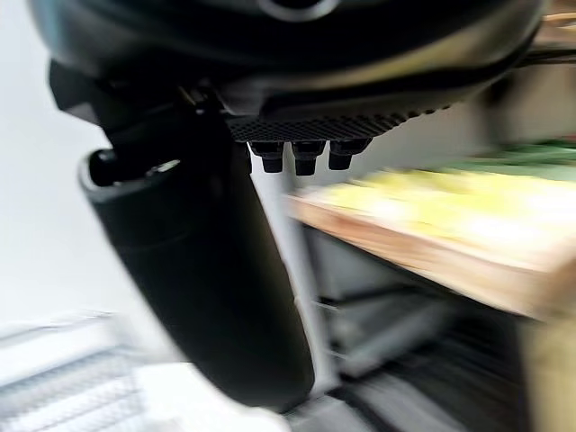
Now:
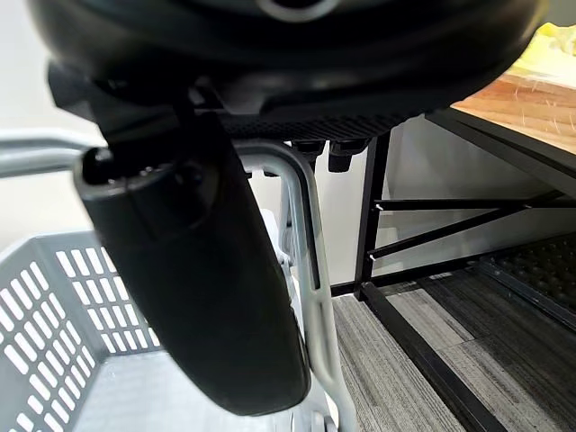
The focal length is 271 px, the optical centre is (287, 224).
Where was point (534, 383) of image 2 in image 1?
out of view
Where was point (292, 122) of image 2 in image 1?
on the gripper
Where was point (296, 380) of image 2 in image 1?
on the gripper
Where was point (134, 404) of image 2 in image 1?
out of view
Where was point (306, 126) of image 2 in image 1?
on the gripper
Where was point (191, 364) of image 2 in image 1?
on the gripper
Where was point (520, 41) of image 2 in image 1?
on the gripper
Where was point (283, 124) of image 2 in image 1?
on the gripper
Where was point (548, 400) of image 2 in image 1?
out of view
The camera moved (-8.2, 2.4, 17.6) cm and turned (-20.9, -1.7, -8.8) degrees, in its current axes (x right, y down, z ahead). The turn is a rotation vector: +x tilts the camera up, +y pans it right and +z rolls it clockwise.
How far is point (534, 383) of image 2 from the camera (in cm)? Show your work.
Same point in image 1: out of view, so can't triangulate
Depth by eye ~ 63.6 cm
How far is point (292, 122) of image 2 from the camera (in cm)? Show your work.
Same point in image 1: it moves with the camera, so can't triangulate
Depth by eye ~ 6.4 cm
